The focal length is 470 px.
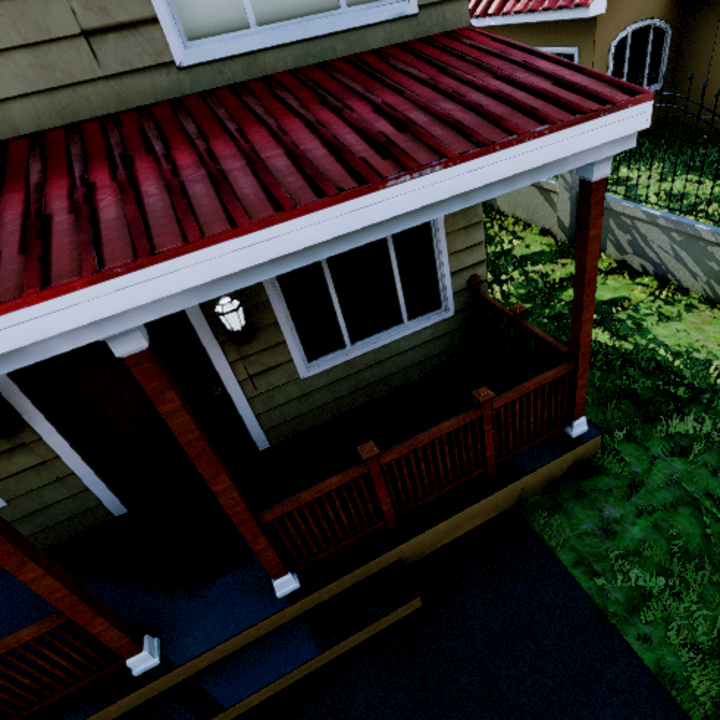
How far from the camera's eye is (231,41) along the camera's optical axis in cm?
366

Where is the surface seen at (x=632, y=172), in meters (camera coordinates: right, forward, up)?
(6.56, 10.78, 4.48)

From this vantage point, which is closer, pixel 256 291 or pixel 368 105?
pixel 368 105

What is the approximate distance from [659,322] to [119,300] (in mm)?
6694

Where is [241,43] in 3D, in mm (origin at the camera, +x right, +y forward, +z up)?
(-865, 3677, 2370)

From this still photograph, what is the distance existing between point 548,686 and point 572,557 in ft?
3.58

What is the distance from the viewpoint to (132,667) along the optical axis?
12.6 ft

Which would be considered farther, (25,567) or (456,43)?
(456,43)

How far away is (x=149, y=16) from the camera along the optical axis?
135 inches

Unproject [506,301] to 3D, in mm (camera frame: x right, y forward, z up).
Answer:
(2442, 7595, 953)

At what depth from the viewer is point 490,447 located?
14.1 feet

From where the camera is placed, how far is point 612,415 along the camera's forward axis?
5.24 m

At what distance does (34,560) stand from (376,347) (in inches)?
140

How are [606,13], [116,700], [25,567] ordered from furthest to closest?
[606,13], [116,700], [25,567]

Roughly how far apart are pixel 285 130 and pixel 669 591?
15.2ft

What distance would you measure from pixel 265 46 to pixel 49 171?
1.83 m

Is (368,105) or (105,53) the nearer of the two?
(368,105)

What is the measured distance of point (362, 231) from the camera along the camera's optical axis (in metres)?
2.63

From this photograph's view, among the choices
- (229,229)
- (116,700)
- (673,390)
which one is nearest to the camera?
(229,229)

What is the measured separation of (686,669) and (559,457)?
190 centimetres

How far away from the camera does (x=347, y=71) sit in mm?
3715

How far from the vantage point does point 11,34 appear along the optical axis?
3264 mm

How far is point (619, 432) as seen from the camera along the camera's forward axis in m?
4.95
